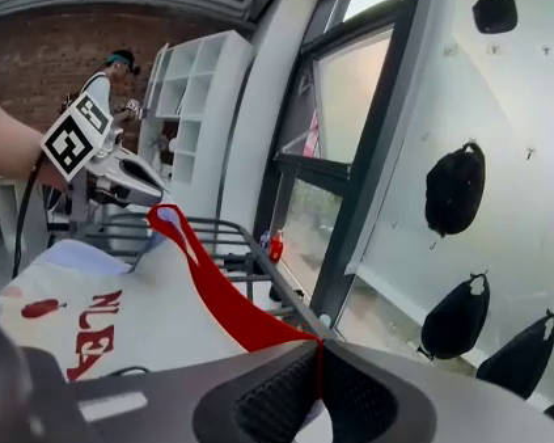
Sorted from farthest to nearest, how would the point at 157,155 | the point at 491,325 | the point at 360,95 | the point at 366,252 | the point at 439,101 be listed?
1. the point at 157,155
2. the point at 360,95
3. the point at 366,252
4. the point at 439,101
5. the point at 491,325

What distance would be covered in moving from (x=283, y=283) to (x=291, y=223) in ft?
3.550

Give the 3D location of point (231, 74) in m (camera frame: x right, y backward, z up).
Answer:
(-0.364, -1.288, 1.042)

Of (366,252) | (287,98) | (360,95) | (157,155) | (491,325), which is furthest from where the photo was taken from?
(157,155)

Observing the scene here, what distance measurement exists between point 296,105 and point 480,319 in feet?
4.865

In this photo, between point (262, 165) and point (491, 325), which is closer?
point (491, 325)

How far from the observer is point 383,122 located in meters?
0.525

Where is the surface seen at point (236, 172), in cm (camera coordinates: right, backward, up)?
(-29.1, -143.2, 34.8)

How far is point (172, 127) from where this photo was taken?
1.897 metres

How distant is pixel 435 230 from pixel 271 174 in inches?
46.32

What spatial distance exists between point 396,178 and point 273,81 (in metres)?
1.132

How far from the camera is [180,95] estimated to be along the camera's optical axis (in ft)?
5.135

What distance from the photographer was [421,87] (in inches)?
19.24

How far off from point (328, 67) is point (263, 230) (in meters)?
1.247

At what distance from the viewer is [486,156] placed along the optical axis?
31.2cm

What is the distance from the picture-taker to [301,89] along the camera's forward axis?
125.2 centimetres

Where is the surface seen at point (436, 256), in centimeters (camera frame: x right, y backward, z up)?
(43.0, -42.0, -8.7)

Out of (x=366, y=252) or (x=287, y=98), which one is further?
(x=287, y=98)

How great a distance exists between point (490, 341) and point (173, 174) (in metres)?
1.931

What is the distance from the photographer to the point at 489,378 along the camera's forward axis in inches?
7.96

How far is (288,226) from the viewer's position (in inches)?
56.89

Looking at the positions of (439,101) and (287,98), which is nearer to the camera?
(439,101)

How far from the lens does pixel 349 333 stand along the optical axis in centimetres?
72.9
